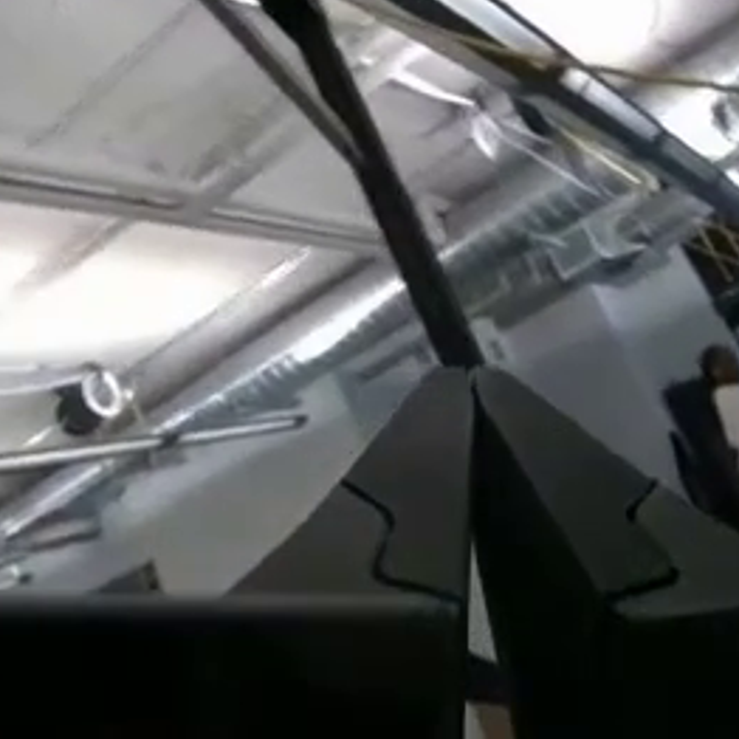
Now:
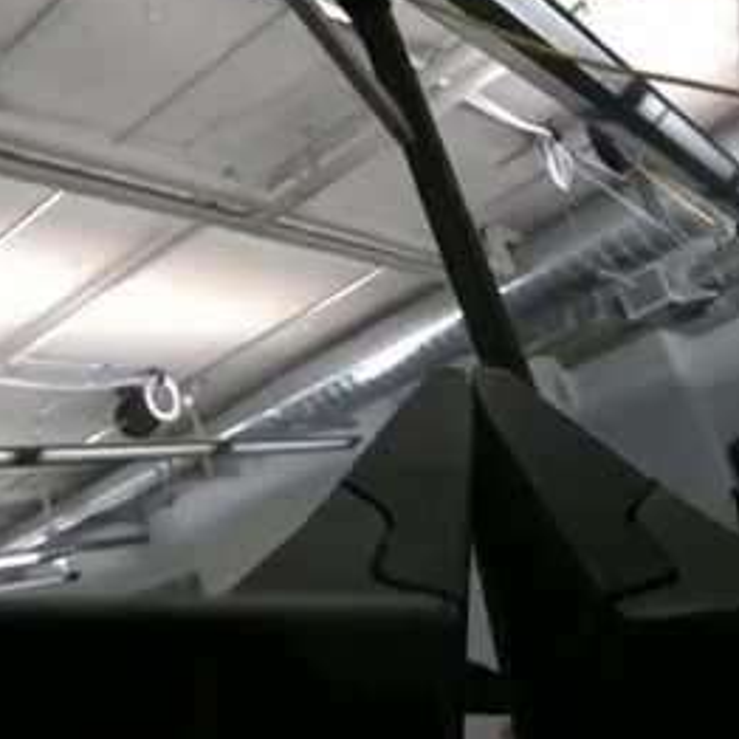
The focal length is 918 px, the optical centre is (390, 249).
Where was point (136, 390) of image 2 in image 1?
[75, 388]
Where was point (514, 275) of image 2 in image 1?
[447, 242]
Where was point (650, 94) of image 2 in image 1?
[573, 66]
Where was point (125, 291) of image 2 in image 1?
[55, 291]
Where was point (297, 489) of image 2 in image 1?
[248, 472]
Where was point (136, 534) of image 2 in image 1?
[88, 530]
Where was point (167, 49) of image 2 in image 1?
[83, 45]
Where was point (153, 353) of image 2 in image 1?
[89, 350]
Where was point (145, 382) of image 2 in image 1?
[83, 379]
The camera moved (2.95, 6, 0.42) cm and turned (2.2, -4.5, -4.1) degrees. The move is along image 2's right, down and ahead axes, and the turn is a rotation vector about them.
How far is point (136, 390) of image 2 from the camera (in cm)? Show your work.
In image 1: (75, 388)
Lens distortion: small
With the camera's turn undone = (75, 388) rotated by (-2.2, 4.5, 4.1) degrees = (142, 401)
Parallax in y = 401 - 390 = 11 px
Pixels from centre = 401 - 249 = 152 px
Depth = (focal length * move down - pixels from centre * move ahead) / parallax = (918 * 6 - 152 * 0.42) / 11 = (5508 - 63.84) / 11 = 5444.16 / 11 = 494.9 cm
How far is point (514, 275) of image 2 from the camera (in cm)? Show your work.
In image 1: (447, 242)
Lens distortion: small
With the camera's turn undone = (447, 242) rotated by (-2.2, 4.5, 4.1) degrees = (519, 284)
Parallax in y = 284 - 275 = 9 px, too small to triangulate
Depth by eye ~ 520.5 cm
